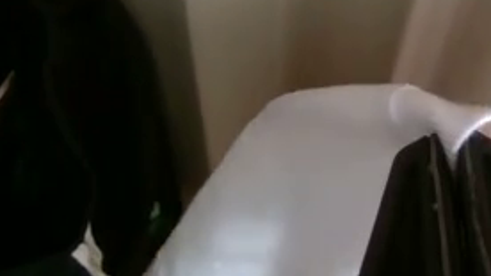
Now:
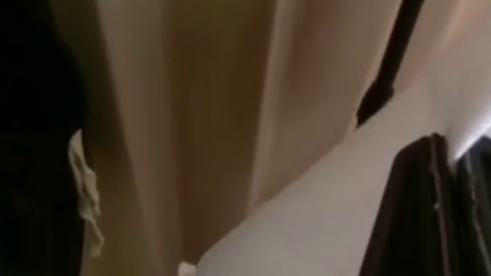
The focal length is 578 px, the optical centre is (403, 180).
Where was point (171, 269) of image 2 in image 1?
out of view
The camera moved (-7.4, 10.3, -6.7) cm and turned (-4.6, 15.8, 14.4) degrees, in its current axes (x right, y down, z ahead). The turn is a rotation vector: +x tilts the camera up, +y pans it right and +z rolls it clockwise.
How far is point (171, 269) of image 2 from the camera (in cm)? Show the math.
Same point in image 1: out of view, so can't triangulate
Estimated depth ≈ 109.7 cm
